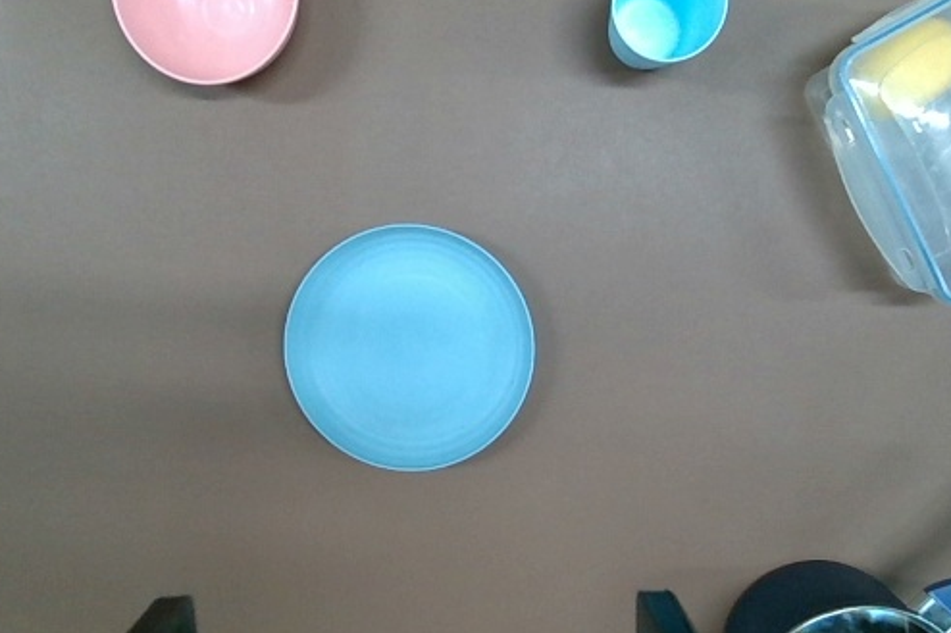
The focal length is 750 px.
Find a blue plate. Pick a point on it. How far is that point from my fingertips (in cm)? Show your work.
Where the fingertips would meet: at (419, 603), depth ~ 16.4 cm
Blue plate: at (407, 349), depth ~ 61.4 cm
Forward = object depth - fingertip depth = 61.4 - 16.4 = 45.0 cm
Right of the fingertips ~ -4.0 cm
Down from the fingertips ~ -4.6 cm
Total distance = sqrt(forward**2 + right**2 + down**2) = sqrt(45.0**2 + (-4.0)**2 + (-4.6)**2) = 45.4 cm
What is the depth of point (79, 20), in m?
0.584
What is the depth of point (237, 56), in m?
0.568
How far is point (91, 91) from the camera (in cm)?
59.2
